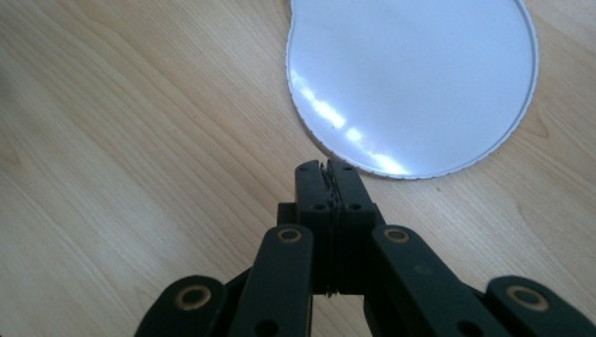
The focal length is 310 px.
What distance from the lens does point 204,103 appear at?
231 millimetres

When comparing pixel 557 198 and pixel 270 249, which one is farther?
pixel 557 198

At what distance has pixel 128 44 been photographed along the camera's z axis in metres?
0.240

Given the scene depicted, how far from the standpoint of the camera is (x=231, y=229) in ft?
0.730

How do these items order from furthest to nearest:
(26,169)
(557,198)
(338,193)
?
(26,169)
(557,198)
(338,193)

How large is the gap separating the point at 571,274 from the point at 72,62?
0.397 m

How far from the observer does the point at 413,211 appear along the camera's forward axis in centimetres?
21.3

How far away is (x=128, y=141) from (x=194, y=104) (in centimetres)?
5.9

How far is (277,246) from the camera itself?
6.9 cm

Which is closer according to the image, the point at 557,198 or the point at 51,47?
the point at 557,198

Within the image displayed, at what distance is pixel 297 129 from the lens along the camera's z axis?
0.735 ft

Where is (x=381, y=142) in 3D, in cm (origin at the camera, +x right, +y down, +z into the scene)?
(5.7, -1.7, 20.6)

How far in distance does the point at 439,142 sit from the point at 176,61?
20.2 centimetres

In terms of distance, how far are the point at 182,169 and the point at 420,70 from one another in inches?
7.30

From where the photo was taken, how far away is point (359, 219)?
8.1 centimetres

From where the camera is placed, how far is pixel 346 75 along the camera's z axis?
21.2cm

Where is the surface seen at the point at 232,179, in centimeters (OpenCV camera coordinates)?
(-4.8, 0.8, 22.5)

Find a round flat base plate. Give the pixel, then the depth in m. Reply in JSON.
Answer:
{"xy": [413, 77], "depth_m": 0.209}
